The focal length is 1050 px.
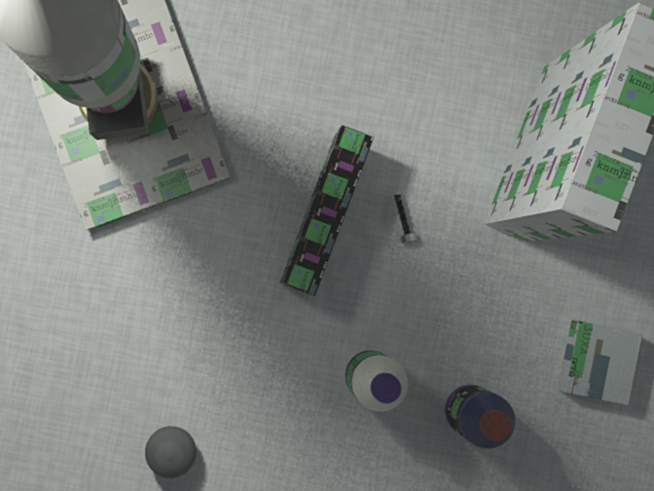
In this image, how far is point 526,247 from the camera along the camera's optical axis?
1.22m

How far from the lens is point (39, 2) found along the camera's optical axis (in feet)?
2.19

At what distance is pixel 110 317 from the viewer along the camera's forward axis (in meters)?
1.18

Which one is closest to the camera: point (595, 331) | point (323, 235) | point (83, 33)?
point (83, 33)

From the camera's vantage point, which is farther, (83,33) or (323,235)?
(323,235)

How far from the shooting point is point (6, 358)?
3.837 feet

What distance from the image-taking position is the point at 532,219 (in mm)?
1045

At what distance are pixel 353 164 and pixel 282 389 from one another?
0.896 ft

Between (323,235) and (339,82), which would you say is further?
(339,82)

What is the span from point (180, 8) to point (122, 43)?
392 millimetres

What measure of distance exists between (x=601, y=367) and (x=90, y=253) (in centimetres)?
59.0

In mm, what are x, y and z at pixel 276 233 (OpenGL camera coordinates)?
(-57, 14, -1198)

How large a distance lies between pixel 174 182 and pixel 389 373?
32.0 centimetres

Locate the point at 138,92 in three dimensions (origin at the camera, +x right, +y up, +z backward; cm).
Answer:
(-19.3, 15.7, -106.9)

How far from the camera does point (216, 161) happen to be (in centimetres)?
116.3

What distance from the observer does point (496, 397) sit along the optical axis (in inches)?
44.11

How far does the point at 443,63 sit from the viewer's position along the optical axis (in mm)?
1218

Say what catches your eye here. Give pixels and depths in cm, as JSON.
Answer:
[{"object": "bolt", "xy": [403, 218], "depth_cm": 119.7}, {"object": "bottle", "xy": [376, 380], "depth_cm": 105.5}, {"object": "ball", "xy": [170, 452], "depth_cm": 112.6}, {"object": "box", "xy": [326, 209], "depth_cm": 111.2}]
